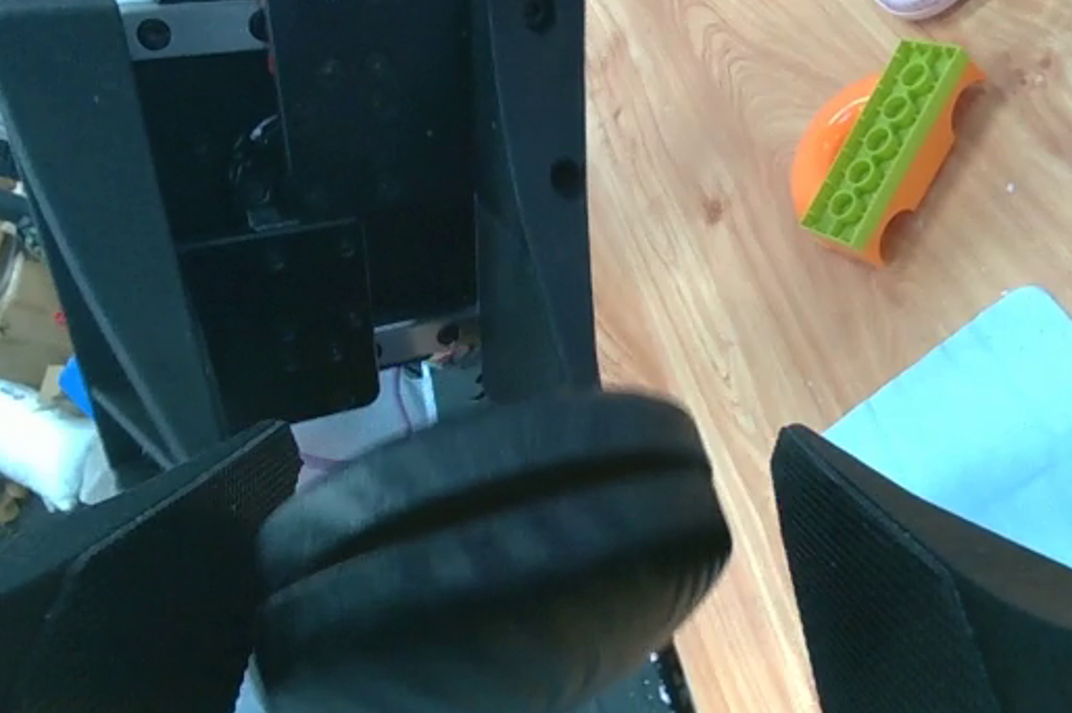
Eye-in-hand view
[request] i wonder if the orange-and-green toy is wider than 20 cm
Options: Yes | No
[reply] No
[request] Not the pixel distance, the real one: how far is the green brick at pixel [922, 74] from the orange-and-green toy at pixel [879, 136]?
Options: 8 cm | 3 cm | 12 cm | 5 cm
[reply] 3 cm
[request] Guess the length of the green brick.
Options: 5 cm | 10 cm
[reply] 10 cm
